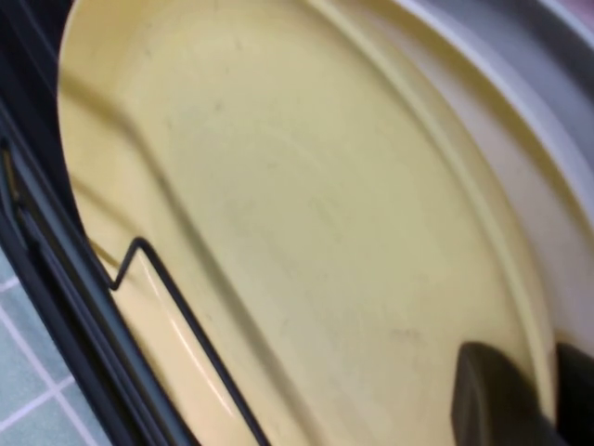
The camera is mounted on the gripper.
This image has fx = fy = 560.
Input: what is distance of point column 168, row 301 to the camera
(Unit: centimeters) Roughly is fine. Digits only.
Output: 23
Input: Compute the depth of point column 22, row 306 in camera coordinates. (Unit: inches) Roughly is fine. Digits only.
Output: 10
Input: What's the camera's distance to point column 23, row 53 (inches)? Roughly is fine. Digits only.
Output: 11
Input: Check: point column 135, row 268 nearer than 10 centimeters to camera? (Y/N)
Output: N
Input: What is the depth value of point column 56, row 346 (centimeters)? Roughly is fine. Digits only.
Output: 25
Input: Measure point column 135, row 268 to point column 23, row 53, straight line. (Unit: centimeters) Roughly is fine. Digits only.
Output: 13
